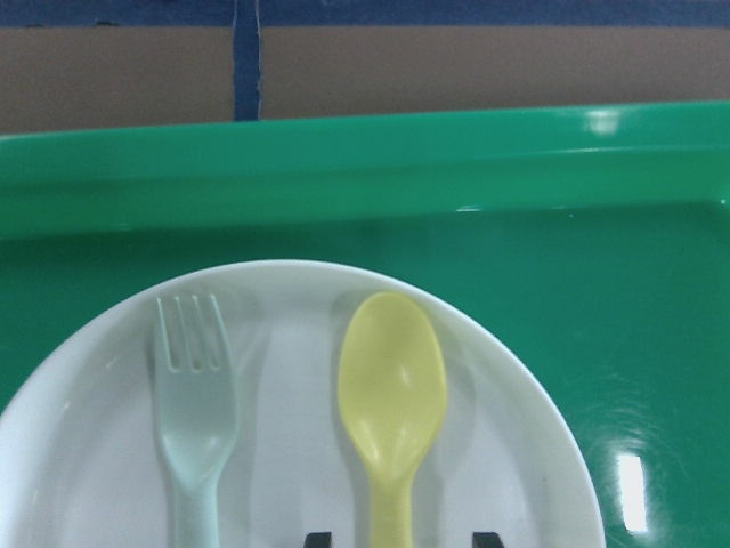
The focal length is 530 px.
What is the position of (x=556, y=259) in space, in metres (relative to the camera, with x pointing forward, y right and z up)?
(0.178, 0.064, 0.006)

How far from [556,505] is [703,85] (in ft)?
0.495

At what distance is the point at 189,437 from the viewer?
162mm

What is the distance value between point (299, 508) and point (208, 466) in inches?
1.25

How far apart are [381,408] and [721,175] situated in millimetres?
129

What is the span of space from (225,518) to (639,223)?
0.545 feet

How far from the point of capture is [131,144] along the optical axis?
0.470ft

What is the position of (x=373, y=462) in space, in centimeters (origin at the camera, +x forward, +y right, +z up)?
(16.1, 0.3, -5.7)

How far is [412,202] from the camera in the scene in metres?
0.169

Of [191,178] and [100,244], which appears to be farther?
[100,244]

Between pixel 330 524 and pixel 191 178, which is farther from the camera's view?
pixel 330 524

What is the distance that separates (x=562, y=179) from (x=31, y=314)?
6.86 inches

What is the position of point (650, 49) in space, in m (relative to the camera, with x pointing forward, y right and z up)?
(0.184, 0.100, 0.079)

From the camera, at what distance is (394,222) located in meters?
0.177

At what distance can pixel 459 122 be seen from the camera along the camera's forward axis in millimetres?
146

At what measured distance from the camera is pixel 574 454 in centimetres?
15.2

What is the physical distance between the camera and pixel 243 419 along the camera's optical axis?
0.548 feet

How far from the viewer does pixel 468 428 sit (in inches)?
6.63

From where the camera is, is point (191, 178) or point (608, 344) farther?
point (608, 344)

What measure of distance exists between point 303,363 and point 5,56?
0.474ft

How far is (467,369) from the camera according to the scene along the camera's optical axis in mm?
164
